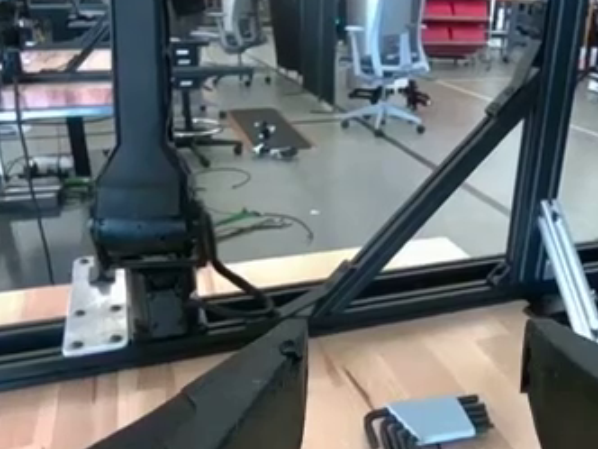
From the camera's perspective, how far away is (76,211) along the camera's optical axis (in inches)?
103.60

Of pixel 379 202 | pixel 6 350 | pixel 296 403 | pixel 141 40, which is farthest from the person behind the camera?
pixel 379 202

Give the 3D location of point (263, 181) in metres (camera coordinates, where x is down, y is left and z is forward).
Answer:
(-0.250, 0.191, 3.476)

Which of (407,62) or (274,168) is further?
(407,62)

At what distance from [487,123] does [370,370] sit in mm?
248

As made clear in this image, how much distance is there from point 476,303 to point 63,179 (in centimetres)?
250.9

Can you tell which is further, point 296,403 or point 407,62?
point 407,62

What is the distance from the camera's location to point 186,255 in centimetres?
47.8

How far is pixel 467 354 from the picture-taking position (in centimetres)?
51.1

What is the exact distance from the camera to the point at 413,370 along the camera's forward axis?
492 millimetres

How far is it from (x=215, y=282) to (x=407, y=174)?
3108 millimetres

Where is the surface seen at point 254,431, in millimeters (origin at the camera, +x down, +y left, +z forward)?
(25, 5, 71)

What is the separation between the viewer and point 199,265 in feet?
1.603

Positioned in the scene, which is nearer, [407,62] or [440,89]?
[407,62]

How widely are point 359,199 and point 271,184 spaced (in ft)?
1.776

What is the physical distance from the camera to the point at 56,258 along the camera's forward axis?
7.245 feet

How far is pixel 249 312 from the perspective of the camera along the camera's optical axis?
53.7 centimetres

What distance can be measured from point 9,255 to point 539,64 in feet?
7.090

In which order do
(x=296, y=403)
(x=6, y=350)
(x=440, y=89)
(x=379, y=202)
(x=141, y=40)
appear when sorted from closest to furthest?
1. (x=296, y=403)
2. (x=141, y=40)
3. (x=6, y=350)
4. (x=379, y=202)
5. (x=440, y=89)

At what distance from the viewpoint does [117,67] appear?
45.7 cm

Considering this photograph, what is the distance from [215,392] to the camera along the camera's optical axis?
75mm

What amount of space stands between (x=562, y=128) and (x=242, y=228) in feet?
7.733

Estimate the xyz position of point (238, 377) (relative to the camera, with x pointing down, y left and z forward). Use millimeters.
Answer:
(21, 8, 79)
